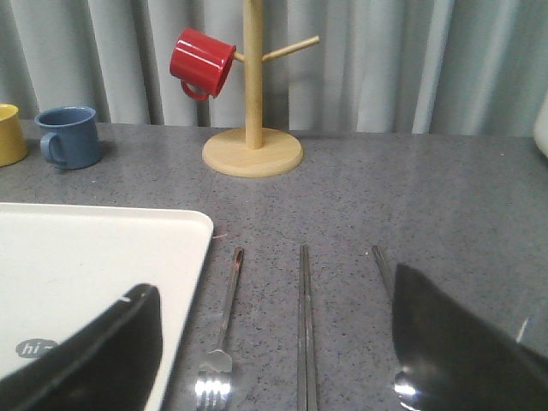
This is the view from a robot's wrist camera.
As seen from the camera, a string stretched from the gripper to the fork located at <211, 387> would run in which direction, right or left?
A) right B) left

B

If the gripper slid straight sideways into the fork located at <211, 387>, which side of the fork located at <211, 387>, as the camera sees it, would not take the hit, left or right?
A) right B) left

B

